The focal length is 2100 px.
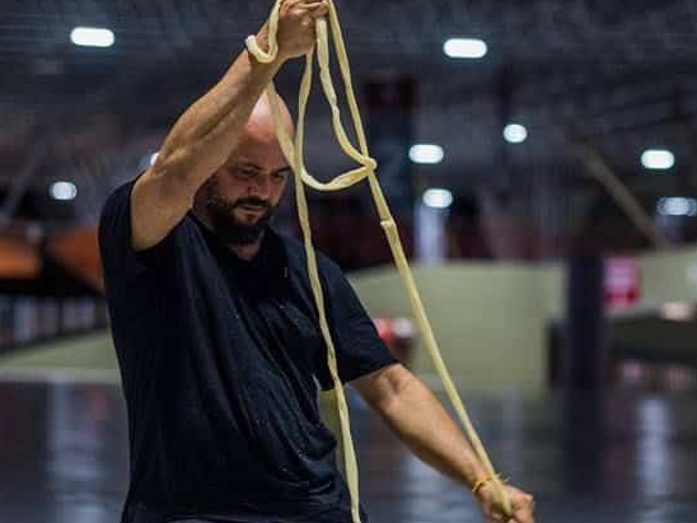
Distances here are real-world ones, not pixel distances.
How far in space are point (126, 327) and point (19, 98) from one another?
44731mm

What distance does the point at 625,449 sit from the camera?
16216 mm

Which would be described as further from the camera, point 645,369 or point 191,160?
point 645,369

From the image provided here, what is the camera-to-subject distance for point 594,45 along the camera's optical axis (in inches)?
1416

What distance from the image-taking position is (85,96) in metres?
49.3

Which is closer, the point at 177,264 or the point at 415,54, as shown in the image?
the point at 177,264

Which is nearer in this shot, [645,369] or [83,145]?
[645,369]

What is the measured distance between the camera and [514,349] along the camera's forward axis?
44.0 metres

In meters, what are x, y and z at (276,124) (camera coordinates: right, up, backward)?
(-0.17, 0.32, -4.87)

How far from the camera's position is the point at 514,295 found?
42.9 metres

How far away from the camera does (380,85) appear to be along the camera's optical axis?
38330 mm

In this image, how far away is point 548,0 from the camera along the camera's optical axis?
36392 mm

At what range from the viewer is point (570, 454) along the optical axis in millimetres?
15418

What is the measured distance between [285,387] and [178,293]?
352 millimetres

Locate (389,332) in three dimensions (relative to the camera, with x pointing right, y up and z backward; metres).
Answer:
(0.84, -1.45, -42.64)

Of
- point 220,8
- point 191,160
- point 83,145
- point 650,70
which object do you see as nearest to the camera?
point 191,160

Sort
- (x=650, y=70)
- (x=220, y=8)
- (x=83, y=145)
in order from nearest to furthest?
(x=220, y=8) < (x=650, y=70) < (x=83, y=145)

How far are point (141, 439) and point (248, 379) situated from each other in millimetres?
306

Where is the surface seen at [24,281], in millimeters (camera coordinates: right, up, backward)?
(-10655, -677, -69733)

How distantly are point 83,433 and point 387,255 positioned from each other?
23943mm

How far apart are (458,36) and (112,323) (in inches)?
1118

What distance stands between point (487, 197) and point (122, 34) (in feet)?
86.4

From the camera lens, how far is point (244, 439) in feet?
16.5
